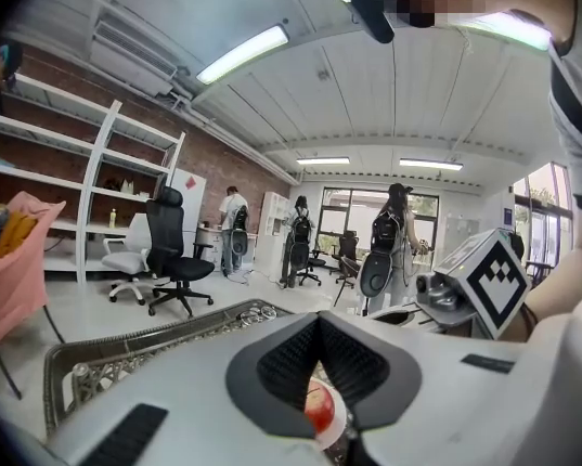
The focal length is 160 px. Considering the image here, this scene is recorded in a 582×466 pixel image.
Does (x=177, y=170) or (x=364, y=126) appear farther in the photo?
(x=364, y=126)

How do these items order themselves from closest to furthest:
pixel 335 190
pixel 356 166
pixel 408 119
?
pixel 408 119 < pixel 356 166 < pixel 335 190

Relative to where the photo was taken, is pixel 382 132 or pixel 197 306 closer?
pixel 197 306

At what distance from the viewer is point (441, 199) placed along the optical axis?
287.3 cm

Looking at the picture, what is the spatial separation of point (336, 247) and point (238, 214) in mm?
2526

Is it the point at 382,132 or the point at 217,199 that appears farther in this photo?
the point at 217,199

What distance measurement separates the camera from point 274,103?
6.281ft

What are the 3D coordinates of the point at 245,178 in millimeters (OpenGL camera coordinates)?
(-956, 1134, -3284)

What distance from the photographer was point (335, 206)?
412.2cm

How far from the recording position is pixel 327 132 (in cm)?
238.8

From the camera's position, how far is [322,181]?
415.5 cm

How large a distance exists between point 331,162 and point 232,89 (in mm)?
1944

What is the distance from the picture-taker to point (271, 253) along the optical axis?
3.524m

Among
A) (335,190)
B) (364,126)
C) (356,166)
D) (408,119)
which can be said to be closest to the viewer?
(408,119)

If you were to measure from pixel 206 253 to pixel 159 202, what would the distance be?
1164 millimetres

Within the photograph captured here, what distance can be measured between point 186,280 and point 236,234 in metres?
1.319

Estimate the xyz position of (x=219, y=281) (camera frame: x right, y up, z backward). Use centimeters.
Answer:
(-96.1, -63.9, -207.4)

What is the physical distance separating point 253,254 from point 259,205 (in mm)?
1202

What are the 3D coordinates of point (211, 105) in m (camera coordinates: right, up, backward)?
(-1.253, 1.934, -2.039)

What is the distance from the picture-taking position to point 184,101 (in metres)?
1.619

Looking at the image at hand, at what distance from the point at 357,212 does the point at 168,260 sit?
389.9 centimetres

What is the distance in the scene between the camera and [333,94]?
1.560 meters

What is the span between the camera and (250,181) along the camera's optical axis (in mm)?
3422
